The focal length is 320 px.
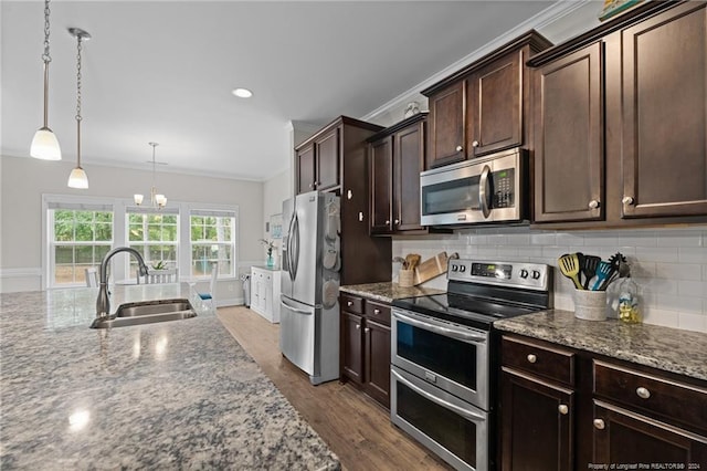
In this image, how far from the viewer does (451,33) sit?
2221mm

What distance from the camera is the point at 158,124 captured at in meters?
3.82

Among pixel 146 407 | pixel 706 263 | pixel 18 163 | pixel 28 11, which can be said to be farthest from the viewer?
pixel 18 163

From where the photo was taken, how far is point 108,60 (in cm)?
247

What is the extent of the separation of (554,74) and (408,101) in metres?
1.57

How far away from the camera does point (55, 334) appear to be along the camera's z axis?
1327mm

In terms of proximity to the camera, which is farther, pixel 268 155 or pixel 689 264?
pixel 268 155

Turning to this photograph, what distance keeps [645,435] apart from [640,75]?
1.46 meters

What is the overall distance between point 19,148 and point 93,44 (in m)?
3.76

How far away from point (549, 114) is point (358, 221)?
1767mm

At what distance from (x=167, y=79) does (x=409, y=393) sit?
3.18 meters

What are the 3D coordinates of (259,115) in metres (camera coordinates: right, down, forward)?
(-1.06, -1.34, 3.59)

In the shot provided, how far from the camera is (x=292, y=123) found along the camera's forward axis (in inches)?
150

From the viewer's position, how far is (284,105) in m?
3.34

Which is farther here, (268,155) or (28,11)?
(268,155)

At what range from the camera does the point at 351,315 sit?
2.83 meters

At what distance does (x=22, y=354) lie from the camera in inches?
43.0

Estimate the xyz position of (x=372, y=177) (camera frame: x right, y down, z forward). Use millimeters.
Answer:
(185, -556, 3076)

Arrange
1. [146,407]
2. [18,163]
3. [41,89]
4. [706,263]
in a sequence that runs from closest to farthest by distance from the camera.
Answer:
1. [146,407]
2. [706,263]
3. [41,89]
4. [18,163]

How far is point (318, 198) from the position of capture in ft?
9.60

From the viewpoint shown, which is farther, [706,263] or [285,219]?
[285,219]

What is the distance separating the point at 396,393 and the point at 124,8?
9.83 feet

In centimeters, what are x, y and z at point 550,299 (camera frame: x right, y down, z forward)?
(123, 40, 200)
